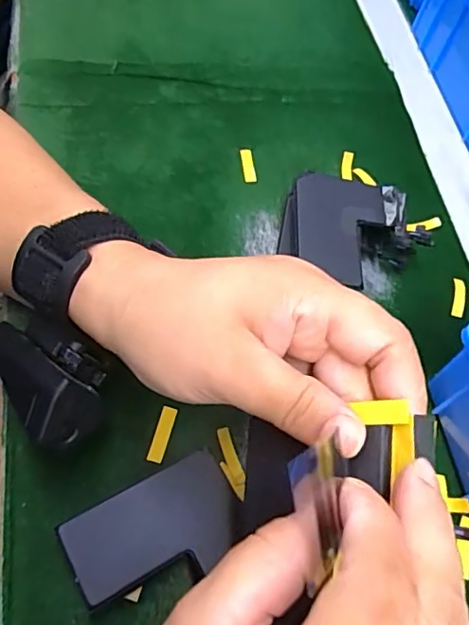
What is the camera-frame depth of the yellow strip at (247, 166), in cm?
37.6
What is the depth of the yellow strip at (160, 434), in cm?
27.9
